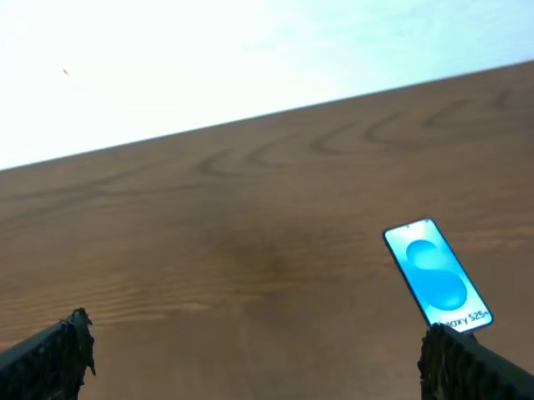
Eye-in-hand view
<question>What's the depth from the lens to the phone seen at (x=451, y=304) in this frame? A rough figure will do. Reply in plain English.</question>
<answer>It's roughly 471 mm from the lens.</answer>
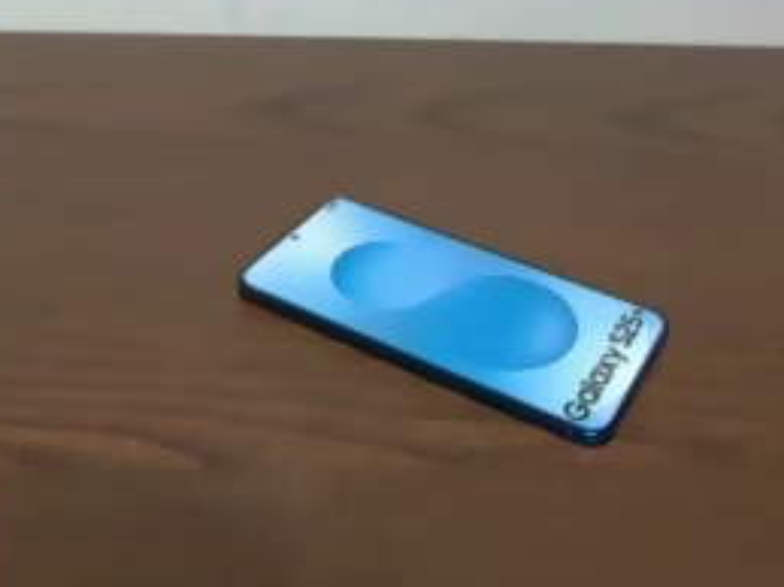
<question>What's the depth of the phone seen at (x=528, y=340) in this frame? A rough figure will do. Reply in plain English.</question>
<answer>It's roughly 371 mm from the lens.</answer>
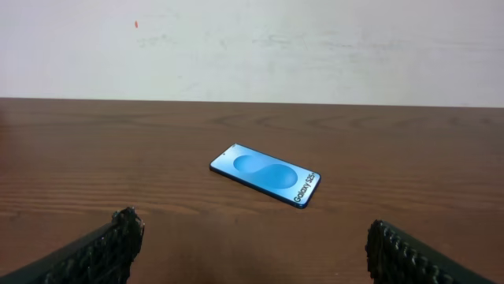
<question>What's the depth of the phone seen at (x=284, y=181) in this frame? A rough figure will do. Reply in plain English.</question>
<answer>It's roughly 370 mm from the lens.</answer>
